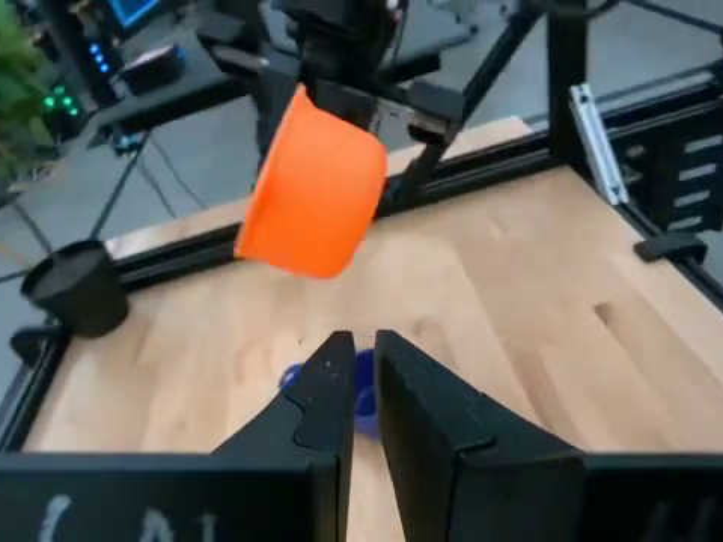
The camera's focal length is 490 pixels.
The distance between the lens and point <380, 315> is 553 millimeters.
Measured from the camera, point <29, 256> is 2814 millimeters away.
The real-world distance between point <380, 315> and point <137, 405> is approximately 295 millimeters.
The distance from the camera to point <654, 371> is 427 millimeters.
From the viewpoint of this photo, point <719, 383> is 407 millimeters away.
